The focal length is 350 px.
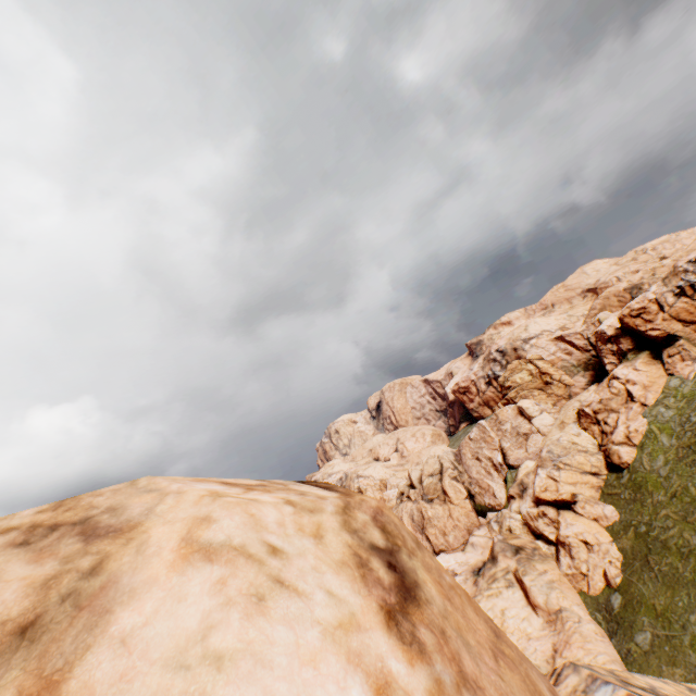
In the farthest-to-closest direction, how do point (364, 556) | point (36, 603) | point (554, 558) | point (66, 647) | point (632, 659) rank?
1. point (554, 558)
2. point (632, 659)
3. point (364, 556)
4. point (36, 603)
5. point (66, 647)

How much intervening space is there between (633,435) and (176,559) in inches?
1344

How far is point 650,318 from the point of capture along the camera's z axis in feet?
96.6

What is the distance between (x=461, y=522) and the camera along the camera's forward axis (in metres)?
34.8

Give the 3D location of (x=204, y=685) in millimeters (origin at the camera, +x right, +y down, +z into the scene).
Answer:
(-469, 1108, 1142)

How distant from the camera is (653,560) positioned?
2055cm

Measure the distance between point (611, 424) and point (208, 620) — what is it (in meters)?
36.0

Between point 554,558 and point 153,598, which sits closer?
point 153,598

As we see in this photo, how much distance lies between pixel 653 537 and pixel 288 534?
29.3 m

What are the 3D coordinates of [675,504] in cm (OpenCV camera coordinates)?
(2017, 960, 2141)

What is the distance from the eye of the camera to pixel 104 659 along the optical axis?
1200 mm

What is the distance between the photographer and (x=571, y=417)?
33594 mm

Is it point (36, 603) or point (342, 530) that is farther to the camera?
point (342, 530)

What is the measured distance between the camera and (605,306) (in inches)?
1457

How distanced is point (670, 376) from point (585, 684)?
31493 mm

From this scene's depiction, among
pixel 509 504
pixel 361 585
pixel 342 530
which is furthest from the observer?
pixel 509 504

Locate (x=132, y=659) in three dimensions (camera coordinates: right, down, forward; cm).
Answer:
(-75, 108, 120)

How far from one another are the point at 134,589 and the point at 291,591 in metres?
0.65

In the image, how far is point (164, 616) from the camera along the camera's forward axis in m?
1.34

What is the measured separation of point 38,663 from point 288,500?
1.25 meters

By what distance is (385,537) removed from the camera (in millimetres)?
2307

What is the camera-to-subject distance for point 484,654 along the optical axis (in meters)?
1.81
